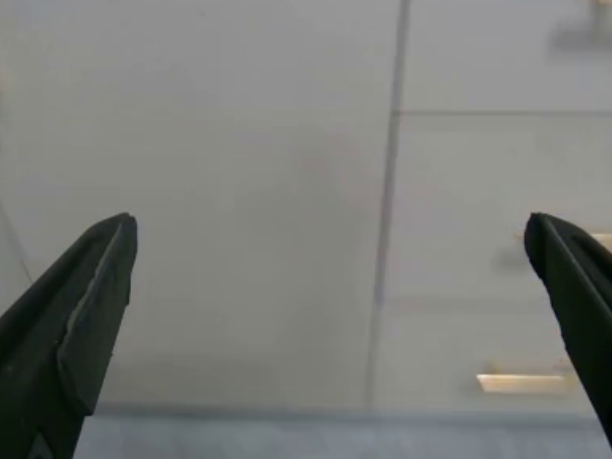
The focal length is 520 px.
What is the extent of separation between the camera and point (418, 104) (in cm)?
42.8

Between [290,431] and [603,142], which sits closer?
[603,142]

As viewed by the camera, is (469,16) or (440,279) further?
(440,279)

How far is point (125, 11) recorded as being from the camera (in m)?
0.394

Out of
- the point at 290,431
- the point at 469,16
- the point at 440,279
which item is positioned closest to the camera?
the point at 469,16

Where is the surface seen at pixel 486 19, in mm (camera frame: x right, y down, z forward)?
(134, -154, 390)

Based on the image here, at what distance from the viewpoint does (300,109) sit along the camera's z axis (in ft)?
1.425

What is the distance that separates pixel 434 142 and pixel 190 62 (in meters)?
0.211

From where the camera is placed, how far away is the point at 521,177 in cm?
46.6

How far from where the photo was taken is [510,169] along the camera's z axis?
461 mm

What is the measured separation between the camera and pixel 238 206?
1.619 feet

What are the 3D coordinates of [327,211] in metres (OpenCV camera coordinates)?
(0.021, -0.017, 0.492)

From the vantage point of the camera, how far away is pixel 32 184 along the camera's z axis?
0.493 m

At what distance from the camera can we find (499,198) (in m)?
0.478

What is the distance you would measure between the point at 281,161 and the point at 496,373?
0.373 metres

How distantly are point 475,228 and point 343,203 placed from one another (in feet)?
0.421

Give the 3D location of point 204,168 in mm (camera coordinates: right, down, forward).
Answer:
(-90, -55, 472)

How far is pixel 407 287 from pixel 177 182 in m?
0.252

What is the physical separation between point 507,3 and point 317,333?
373 mm

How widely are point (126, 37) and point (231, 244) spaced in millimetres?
211

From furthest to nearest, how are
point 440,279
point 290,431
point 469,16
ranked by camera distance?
1. point 290,431
2. point 440,279
3. point 469,16

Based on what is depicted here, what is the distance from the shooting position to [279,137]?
1.475 feet
